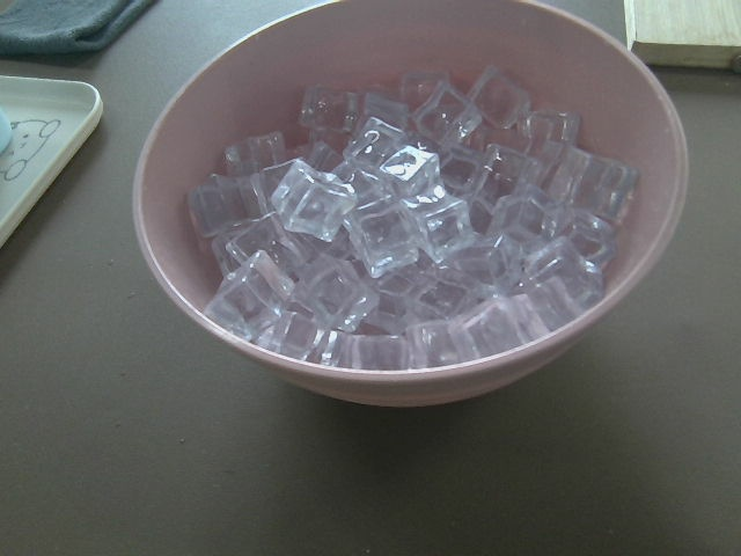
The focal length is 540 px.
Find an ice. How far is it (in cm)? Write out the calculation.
Position in the image: (313, 202)
Edges: (280, 182), (341, 222)
Size in pixels = √((341 − 280)² + (222 − 182)²) = 73 px
Real size ≈ 3.2 cm
Depth = focal length × real size / size in pixels = 540 × 3.2 / 73 = 23.7 cm
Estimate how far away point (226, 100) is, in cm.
24.8
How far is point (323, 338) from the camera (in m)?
0.191
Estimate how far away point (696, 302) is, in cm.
25.7
